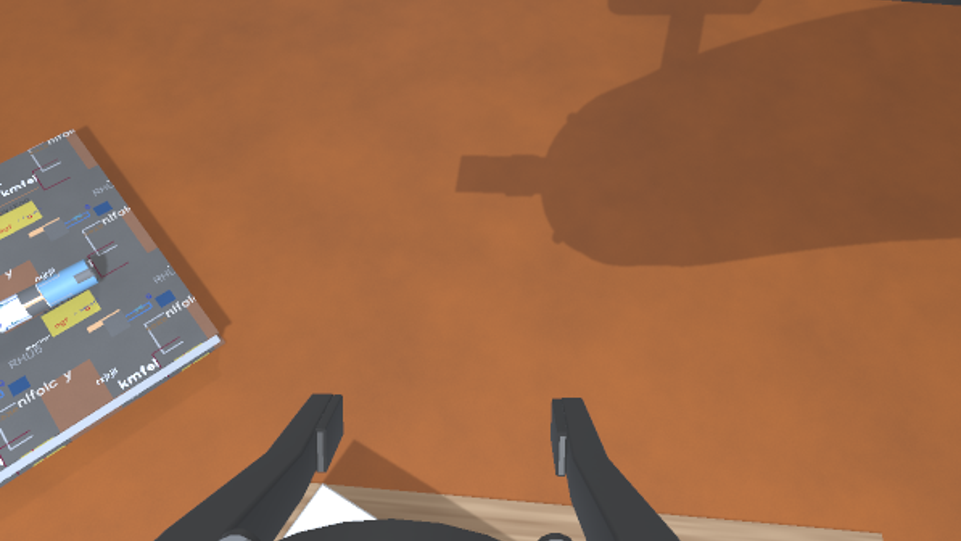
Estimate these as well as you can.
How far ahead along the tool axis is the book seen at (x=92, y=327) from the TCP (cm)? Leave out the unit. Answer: 22.2
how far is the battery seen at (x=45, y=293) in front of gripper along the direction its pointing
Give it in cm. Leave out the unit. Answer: 22.2
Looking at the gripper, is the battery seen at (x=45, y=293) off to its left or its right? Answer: left
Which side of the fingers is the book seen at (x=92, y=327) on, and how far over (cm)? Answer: left by 19.8
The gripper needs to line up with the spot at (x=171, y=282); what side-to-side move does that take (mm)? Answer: left by 164
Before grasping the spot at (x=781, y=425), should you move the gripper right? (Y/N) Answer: Y
